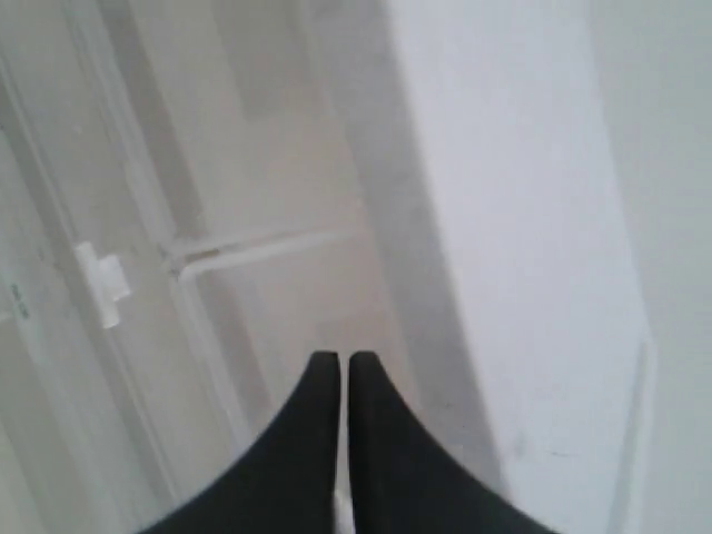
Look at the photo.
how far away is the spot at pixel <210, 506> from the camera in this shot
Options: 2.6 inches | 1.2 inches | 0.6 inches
2.6 inches

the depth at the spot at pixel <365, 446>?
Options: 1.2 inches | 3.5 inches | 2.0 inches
3.5 inches

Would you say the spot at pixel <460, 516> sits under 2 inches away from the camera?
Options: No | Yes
No

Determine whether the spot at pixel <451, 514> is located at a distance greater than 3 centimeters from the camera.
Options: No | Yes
Yes

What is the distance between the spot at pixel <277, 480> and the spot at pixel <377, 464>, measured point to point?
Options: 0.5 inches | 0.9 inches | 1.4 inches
0.5 inches

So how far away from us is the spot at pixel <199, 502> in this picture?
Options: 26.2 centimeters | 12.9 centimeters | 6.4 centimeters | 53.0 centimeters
6.4 centimeters

